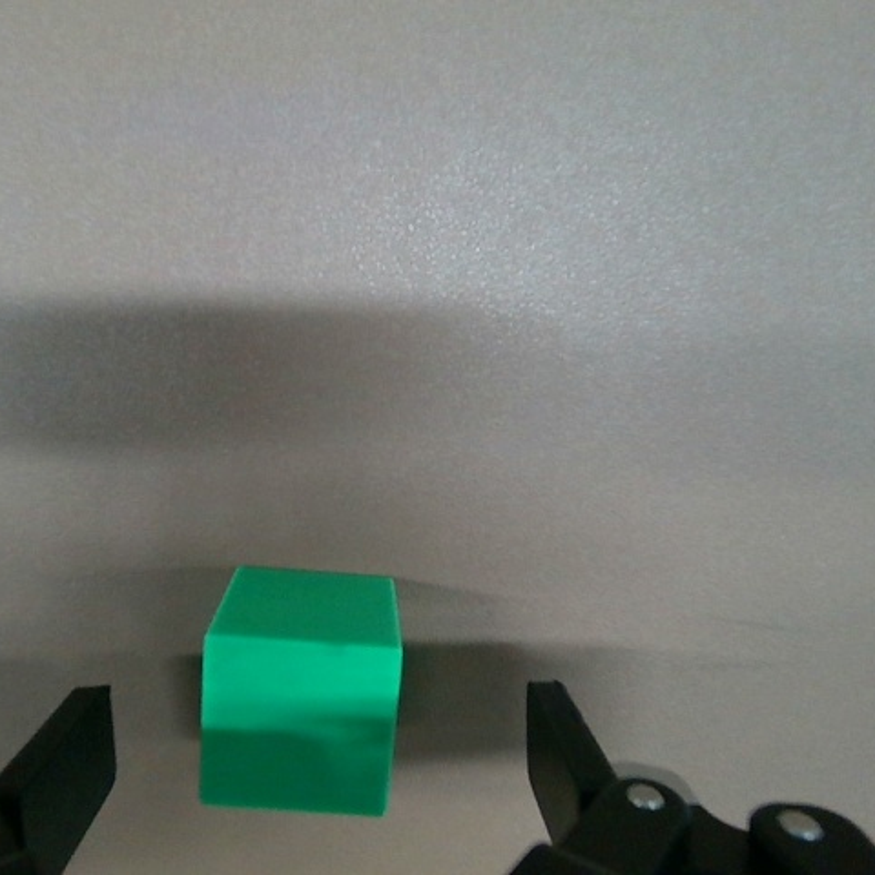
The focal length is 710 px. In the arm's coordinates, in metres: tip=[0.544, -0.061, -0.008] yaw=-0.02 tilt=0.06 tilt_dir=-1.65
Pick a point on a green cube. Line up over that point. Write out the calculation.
Green cube: pixel (298, 717)
Spot straight below the gripper: (320, 697)
Gap right in the picture ≈ -0.001 m
Gap up in the picture ≈ 0.018 m (measured parallel to the ground, though from here the point appears below the landing spot)
Picture right, in the arm's axes = (cos(yaw), sin(yaw)) = (cos(-0.02), sin(-0.02)) = (1.000, -0.020)
Picture up, in the arm's axes = (-sin(yaw), cos(yaw)) = (0.020, 1.000)
Move = gap right * picture right + gap up * picture up = -0.001 * (1.000, -0.020) + 0.018 * (0.020, 1.000) = (-0.001, 0.018) m
Target = tip + move = (0.544, -0.061) + (-0.001, 0.018) = (0.543, -0.043) m
Length of the move = sqrt((-0.001)^2 + 0.018^2) = 0.018 m
Lined up before moving (within 0.02 m)? 0.018 < 0.02, so yes
